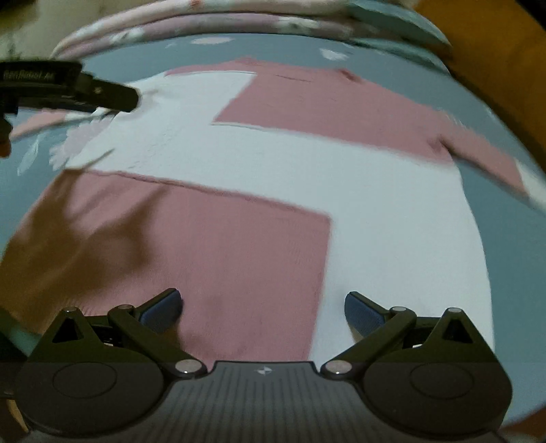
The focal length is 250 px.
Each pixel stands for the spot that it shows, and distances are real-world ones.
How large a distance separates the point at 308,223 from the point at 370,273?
0.056m

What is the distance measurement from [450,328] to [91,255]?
0.703 ft

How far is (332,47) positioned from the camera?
608 millimetres

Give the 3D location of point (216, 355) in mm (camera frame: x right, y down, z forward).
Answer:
(-26, 65, 124)

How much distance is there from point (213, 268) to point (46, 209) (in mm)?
193

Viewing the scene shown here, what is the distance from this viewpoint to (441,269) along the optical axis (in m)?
0.154

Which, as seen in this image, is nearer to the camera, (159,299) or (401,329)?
(401,329)

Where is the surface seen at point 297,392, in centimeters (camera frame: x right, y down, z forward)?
(0.7, 3.4, 4.7)

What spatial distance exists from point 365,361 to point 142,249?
15.4 centimetres

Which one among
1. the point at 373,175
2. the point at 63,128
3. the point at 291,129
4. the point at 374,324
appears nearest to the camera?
the point at 374,324

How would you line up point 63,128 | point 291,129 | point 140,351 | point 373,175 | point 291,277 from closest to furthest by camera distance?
1. point 140,351
2. point 291,277
3. point 373,175
4. point 291,129
5. point 63,128

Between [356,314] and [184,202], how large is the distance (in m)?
0.143

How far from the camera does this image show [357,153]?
231 mm

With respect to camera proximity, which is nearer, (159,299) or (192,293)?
(159,299)

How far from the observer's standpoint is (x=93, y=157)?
228 millimetres

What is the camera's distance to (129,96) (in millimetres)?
136

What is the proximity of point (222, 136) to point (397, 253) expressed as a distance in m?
0.194

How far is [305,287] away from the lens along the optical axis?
15.0 centimetres

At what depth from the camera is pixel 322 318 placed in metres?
0.138

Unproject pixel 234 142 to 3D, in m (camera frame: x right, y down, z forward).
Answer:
(-0.029, -0.089, 0.236)

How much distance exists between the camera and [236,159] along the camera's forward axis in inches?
8.61

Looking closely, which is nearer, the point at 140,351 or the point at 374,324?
the point at 140,351

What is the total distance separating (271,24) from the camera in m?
0.726
